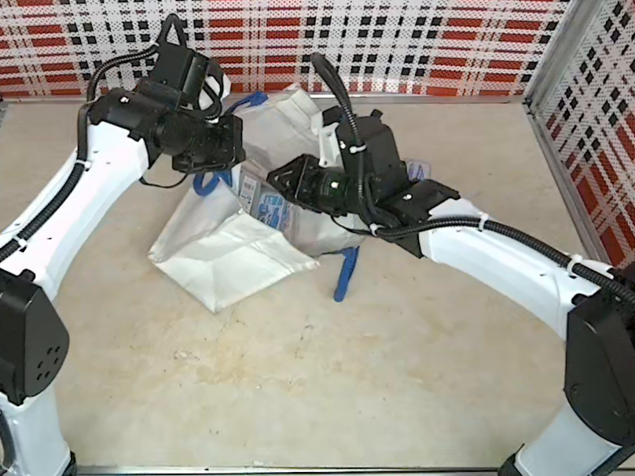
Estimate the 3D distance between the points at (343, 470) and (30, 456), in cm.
43.3
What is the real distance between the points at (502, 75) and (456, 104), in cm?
10.9
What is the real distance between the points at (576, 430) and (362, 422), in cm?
34.6
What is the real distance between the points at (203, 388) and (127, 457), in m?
0.137
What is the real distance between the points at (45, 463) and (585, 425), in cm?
53.3
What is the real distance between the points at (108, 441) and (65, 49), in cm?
74.7
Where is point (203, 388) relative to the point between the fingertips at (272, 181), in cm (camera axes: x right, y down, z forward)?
-10.3, 30.8, 0.0
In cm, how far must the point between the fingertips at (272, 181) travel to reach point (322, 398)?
32.9
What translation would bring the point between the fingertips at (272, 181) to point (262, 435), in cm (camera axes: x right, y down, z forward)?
-1.6, 35.7, -4.4
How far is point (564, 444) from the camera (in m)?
0.567
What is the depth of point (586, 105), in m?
1.104
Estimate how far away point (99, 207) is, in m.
0.547
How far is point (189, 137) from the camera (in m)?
0.693
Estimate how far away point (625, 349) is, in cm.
45.1
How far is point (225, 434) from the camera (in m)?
0.820
